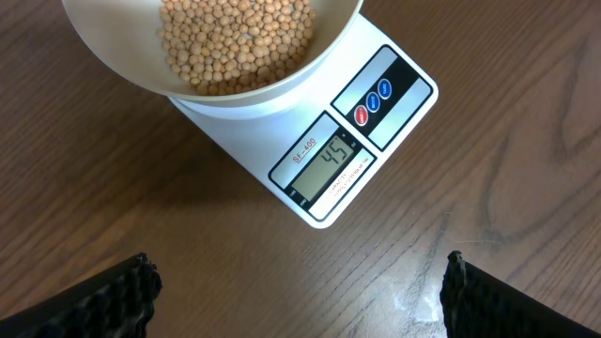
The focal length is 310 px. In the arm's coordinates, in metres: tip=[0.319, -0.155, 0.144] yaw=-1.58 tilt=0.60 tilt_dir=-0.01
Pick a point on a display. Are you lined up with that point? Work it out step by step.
Display: at (334, 155)
Going straight down, the gripper lands at: (302, 237)
Gap right in the picture ~ 0.024 m
Gap up in the picture ~ 0.065 m
Picture right, in the arm's axes = (cos(yaw), sin(yaw)) = (cos(-1.58), sin(-1.58)) = (-0.009, -1.000)
Picture up, in the arm's axes = (-sin(yaw), cos(yaw)) = (1.000, -0.009)
Move = gap right * picture right + gap up * picture up = 0.024 * (-0.009, -1.000) + 0.065 * (1.000, -0.009) = (0.065, -0.025) m
Goal = tip + move = (0.319, -0.155) + (0.065, -0.025) = (0.384, -0.180) m
Distance to move = sqrt(0.065**2 + (-0.025)**2) = 0.070 m
Lined up (within 0.02 m)? 0.070 >= 0.02, so no
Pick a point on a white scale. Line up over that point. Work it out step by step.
White scale: at (314, 149)
Going straight down, the gripper lands at: (302, 237)
Gap right in the picture ~ 0.008 m
Gap up in the picture ~ 0.069 m
Picture right, in the arm's axes = (cos(yaw), sin(yaw)) = (cos(-1.58), sin(-1.58)) = (-0.009, -1.000)
Picture up, in the arm's axes = (-sin(yaw), cos(yaw)) = (1.000, -0.009)
Move = gap right * picture right + gap up * picture up = 0.008 * (-0.009, -1.000) + 0.069 * (1.000, -0.009) = (0.069, -0.009) m
Goal = tip + move = (0.319, -0.155) + (0.069, -0.009) = (0.388, -0.164) m
Distance to move = sqrt(0.069**2 + (-0.009)**2) = 0.070 m
Lined up before the move (within 0.02 m)? 0.070 >= 0.02, so no
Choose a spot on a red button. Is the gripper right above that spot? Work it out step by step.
Red button: at (360, 111)
Going straight down, the gripper lands at: (302, 237)
Gap right in the picture ~ 0.045 m
Gap up in the picture ~ 0.100 m
Picture right, in the arm's axes = (cos(yaw), sin(yaw)) = (cos(-1.58), sin(-1.58)) = (-0.009, -1.000)
Picture up, in the arm's axes = (-sin(yaw), cos(yaw)) = (1.000, -0.009)
Move = gap right * picture right + gap up * picture up = 0.045 * (-0.009, -1.000) + 0.100 * (1.000, -0.009) = (0.100, -0.046) m
Goal = tip + move = (0.319, -0.155) + (0.100, -0.046) = (0.419, -0.201) m
Distance to move = sqrt(0.100**2 + (-0.046)**2) = 0.110 m
Lined up (within 0.02 m)? 0.110 >= 0.02, so no
